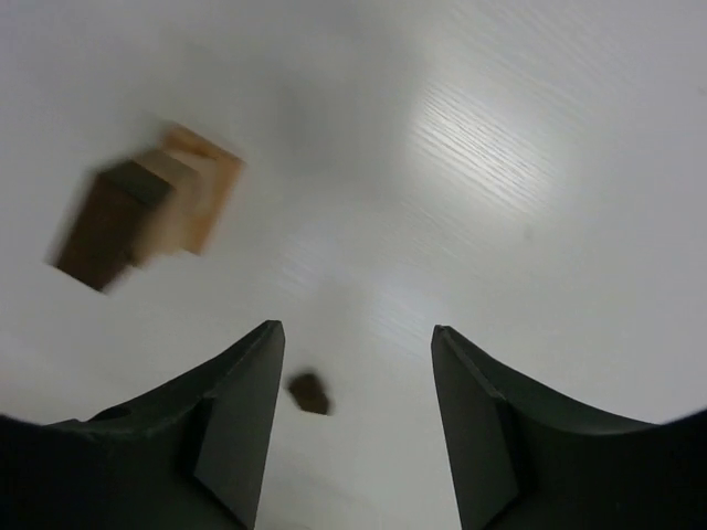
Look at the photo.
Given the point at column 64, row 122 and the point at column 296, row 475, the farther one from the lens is the point at column 296, row 475.
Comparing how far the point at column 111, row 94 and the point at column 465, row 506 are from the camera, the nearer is the point at column 465, row 506.
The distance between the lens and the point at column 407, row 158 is 28.5 centimetres.
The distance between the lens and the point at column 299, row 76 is 26.4 centimetres.
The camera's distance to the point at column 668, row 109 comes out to 26.7 centimetres.
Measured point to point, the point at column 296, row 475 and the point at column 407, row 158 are 32.2 centimetres apart.
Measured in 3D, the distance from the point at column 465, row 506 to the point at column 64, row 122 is 31.9 centimetres.
